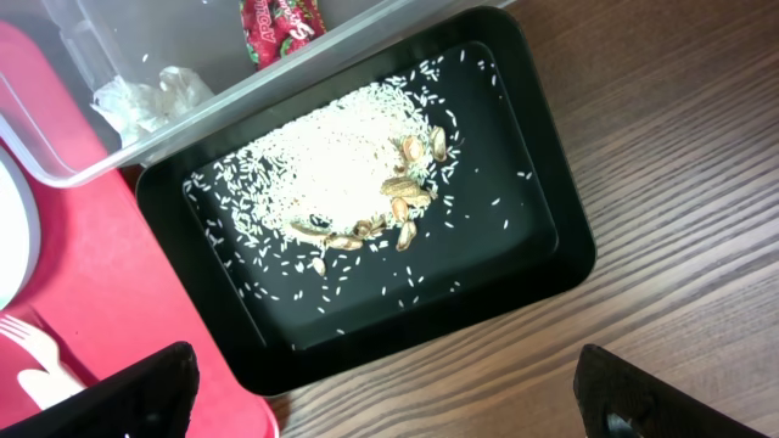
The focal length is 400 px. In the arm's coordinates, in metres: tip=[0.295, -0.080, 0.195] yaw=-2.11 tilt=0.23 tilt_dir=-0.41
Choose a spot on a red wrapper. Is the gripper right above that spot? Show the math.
Red wrapper: at (282, 22)
Where the gripper would land: (395, 213)
Gap right in the image ≈ -0.075 m
Gap up in the image ≈ 0.130 m
Image right, in the arm's axes = (cos(yaw), sin(yaw)) = (cos(-2.11), sin(-2.11)) = (-0.513, -0.858)
Image up, in the arm's axes = (-sin(yaw), cos(yaw)) = (0.858, -0.513)
Move = gap right × image right + gap up × image up = -0.075 × (-0.513, -0.858) + 0.130 × (0.858, -0.513) = (0.150, -0.002) m
New position = tip + move = (0.295, -0.080) + (0.150, -0.002) = (0.445, -0.082) m
Distance to move = √(0.150² + (-0.002)²) = 0.150 m
Lined up (within 0.02 m)? 0.150 ≥ 0.02, so no
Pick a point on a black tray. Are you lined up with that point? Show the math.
Black tray: at (515, 265)
Where the gripper would land: (395, 213)
Gap right in the image ≈ 0.090 m
Gap up in the image ≈ -0.041 m
Image right, in the arm's axes = (cos(yaw), sin(yaw)) = (cos(-2.11), sin(-2.11)) = (-0.513, -0.858)
Image up, in the arm's axes = (-sin(yaw), cos(yaw)) = (0.858, -0.513)
Move = gap right × image right + gap up × image up = 0.090 × (-0.513, -0.858) + (-0.041) × (0.858, -0.513) = (-0.081, -0.056) m
New position = tip + move = (0.295, -0.080) + (-0.081, -0.056) = (0.214, -0.136) m
Distance to move = √((-0.081)² + (-0.056)²) = 0.098 m
Lined up (within 0.02 m)? 0.098 ≥ 0.02, so no
